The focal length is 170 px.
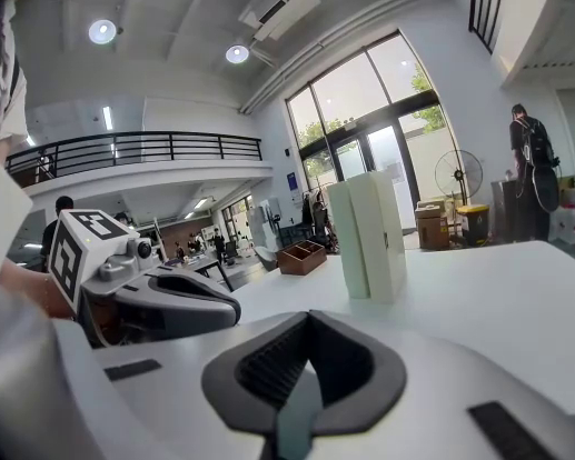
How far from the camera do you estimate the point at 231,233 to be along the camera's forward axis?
6.379 m

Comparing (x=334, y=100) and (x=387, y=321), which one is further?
(x=334, y=100)

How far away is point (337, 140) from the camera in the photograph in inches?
138.10

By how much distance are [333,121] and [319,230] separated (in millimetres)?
2704

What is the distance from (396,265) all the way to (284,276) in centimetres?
52.4

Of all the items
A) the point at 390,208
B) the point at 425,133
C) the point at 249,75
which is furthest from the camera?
the point at 249,75

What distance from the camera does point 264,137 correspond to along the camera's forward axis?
4771 millimetres

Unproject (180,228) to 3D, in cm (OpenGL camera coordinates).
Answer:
(-432.3, 4.8, -626.9)

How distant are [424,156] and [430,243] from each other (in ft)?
5.597

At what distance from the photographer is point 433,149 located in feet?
7.294

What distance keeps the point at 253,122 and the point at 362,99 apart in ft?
11.362

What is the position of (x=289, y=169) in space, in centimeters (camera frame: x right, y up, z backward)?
(4.3, 165.0, -439.1)

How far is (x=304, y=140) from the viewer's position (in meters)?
4.211

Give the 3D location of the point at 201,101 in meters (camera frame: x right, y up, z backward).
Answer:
(-2.473, 3.524, -3.739)

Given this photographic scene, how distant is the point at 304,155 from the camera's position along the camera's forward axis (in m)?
4.256

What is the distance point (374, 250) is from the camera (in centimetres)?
34.8

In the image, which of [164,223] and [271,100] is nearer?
[271,100]

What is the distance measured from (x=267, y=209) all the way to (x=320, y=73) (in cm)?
399.8

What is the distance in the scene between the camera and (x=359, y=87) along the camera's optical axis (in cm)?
279.3

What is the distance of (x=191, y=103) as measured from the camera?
358.0cm

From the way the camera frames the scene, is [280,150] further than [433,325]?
Yes

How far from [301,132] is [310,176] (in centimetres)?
126.2

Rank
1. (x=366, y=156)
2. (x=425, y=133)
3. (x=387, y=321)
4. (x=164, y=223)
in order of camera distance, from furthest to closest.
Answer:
(x=164, y=223) > (x=366, y=156) > (x=425, y=133) > (x=387, y=321)
